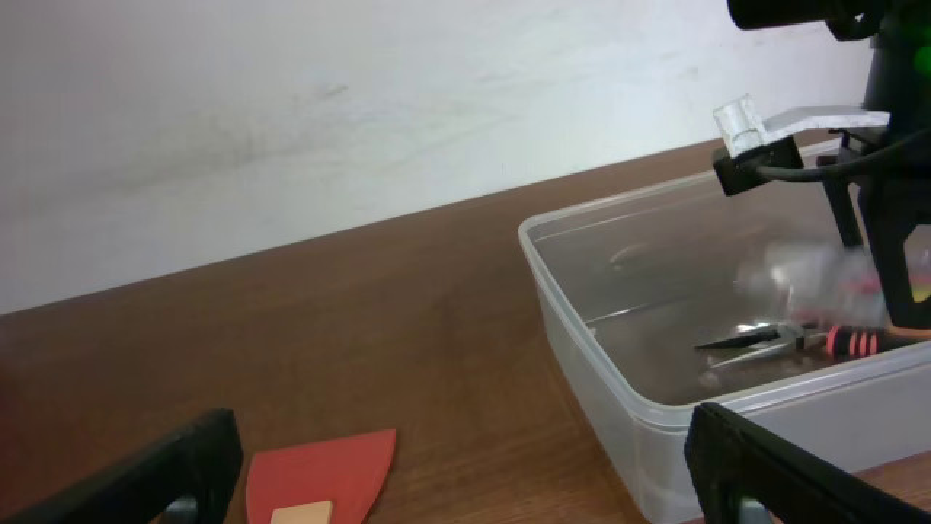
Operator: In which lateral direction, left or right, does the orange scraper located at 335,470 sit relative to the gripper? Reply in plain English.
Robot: I'm going with left.
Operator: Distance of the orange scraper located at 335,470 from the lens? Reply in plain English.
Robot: 29.1 cm.
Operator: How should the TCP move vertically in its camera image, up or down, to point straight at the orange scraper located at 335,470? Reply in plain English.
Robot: Direction: down.
